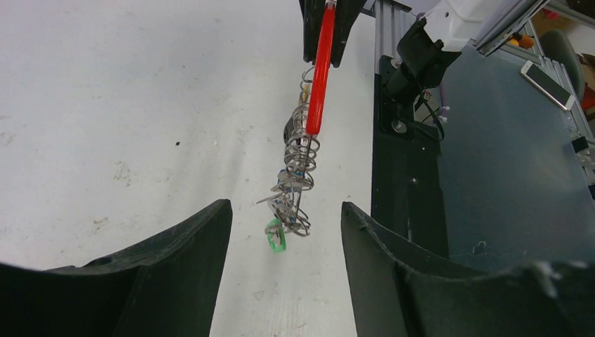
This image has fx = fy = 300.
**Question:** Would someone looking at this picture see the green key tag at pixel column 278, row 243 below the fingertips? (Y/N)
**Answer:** Y

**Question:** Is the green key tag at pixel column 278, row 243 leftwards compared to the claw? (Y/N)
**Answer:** Y

